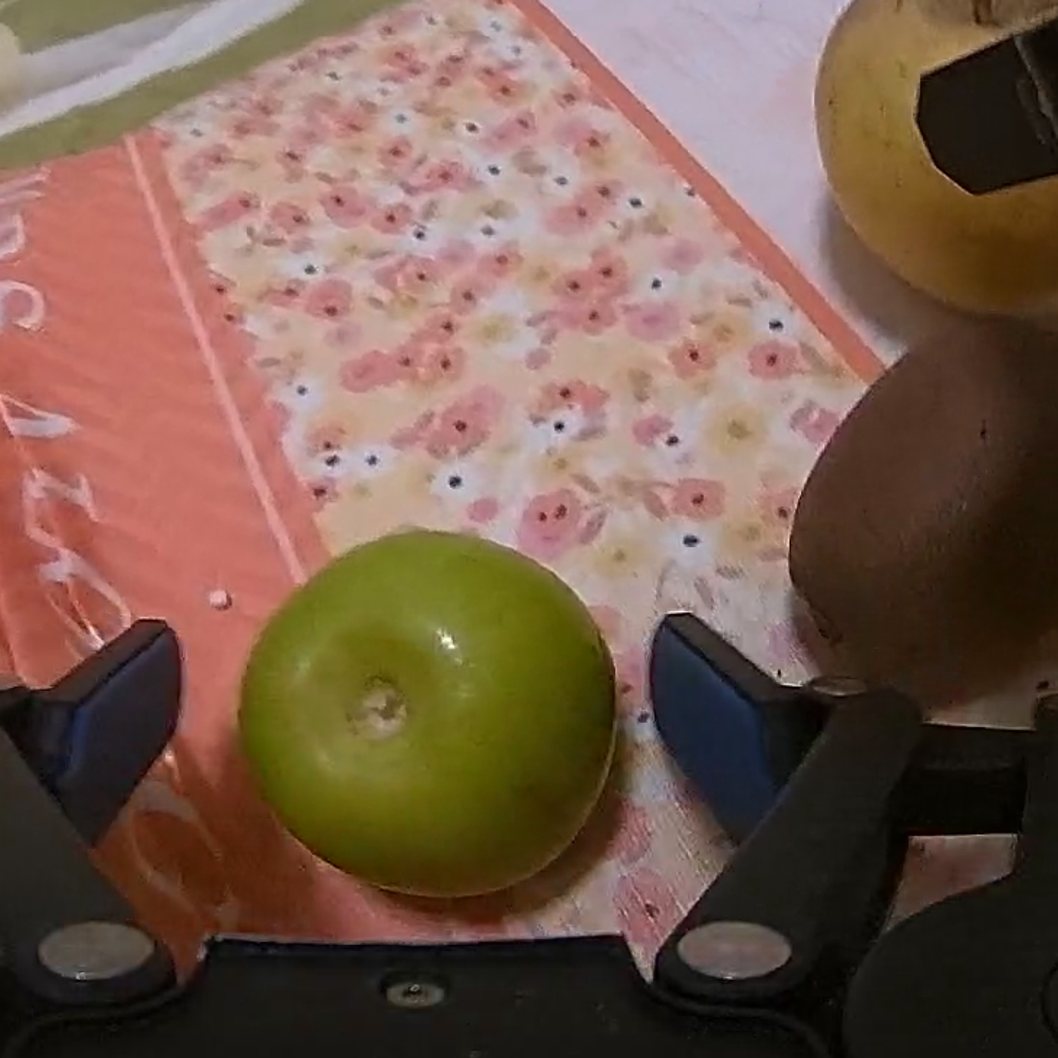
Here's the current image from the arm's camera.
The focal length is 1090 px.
**What does the green apple at pixel (430, 708) measure across? I need it in cm. Leave out the unit.**
5.2

**Does the large yellow-red apple at pixel (888, 112) or the brown kiwi at pixel (971, 492) sit farther from the camera?**
large yellow-red apple

**Find the real distance, not the image one, between the large yellow-red apple at pixel (888, 112) and the green apple at pixel (430, 708). I need it in cm. Leave out the unit.**
11.8

**depth from camera for the green apple at pixel (430, 708)
I need it in cm. Leave out the unit.**
13.3

